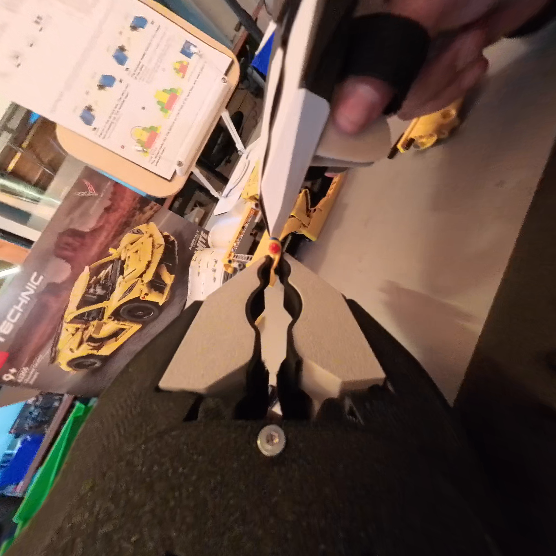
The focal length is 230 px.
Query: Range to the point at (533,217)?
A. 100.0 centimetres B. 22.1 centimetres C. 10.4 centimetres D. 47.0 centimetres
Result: C.
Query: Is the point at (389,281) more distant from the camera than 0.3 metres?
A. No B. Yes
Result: A.
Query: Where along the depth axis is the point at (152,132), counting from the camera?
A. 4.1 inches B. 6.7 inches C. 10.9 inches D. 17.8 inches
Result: D.
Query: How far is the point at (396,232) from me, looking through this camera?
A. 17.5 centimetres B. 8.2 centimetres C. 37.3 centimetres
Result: A.
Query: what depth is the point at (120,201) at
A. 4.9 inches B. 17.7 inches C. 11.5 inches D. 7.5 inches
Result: B.
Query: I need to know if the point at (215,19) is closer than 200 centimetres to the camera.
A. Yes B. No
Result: B.
